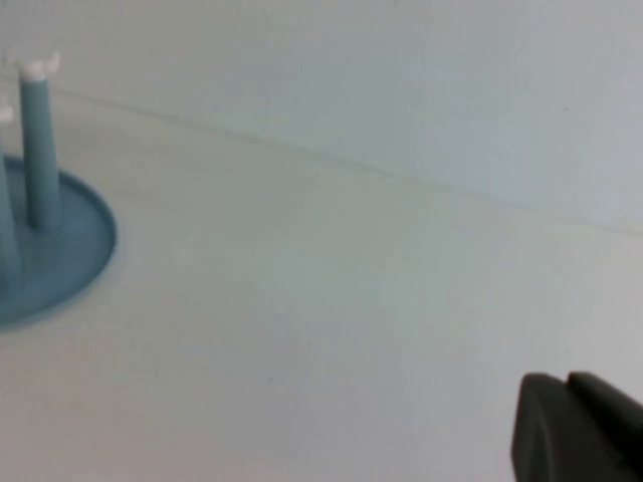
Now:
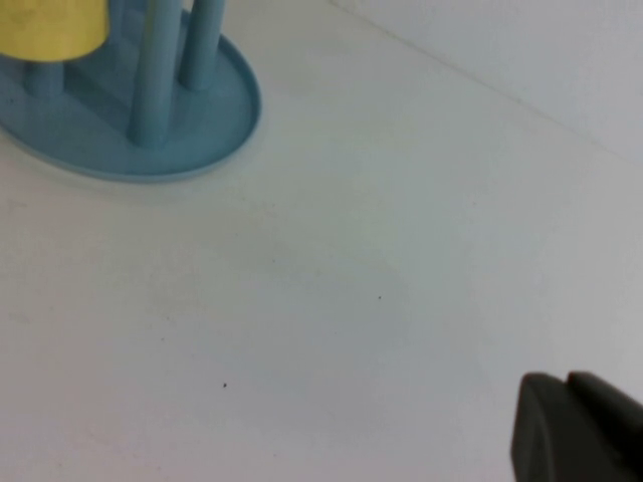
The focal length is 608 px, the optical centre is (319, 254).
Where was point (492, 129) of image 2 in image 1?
[345, 195]
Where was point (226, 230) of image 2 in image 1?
[101, 358]
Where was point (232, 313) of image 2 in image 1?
[120, 440]
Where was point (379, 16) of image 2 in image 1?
[219, 118]
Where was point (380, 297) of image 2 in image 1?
[268, 381]
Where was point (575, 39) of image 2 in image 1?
[394, 103]
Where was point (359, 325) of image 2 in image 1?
[252, 415]
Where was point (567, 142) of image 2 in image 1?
[414, 191]
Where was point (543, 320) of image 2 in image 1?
[426, 360]
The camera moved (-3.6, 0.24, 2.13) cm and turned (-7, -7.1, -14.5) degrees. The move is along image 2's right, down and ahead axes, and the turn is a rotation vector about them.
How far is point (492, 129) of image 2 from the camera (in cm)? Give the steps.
In image 1: (345, 195)
Lens distortion: small
Without the rotation = (345, 195) rotated by (7, 7.1, 14.5) degrees = (446, 136)
Shift in x = 446 - 492 = -46 px
Pixels from centre = 446 - 319 = 127 px
Depth = (focal length × move right - pixels from centre × move ahead) / shift = (608 × (-3.6) - 127 × 2.13) / (-46) = (-2188.8 - 270.51) / (-46) = -2459.31 / (-46) = 53.5 cm
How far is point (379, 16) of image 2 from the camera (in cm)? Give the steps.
In image 1: (219, 118)
Lens distortion: small
Without the rotation = (219, 118) rotated by (7, 7.1, 14.5) degrees = (340, 28)
Shift in x = 340 - 379 = -39 px
Pixels from centre = 340 - 319 = 21 px
Depth = (focal length × move right - pixels from centre × move ahead) / shift = (608 × (-3.6) - 21 × 2.13) / (-39) = (-2188.8 - 44.73) / (-39) = -2233.53 / (-39) = 57.3 cm
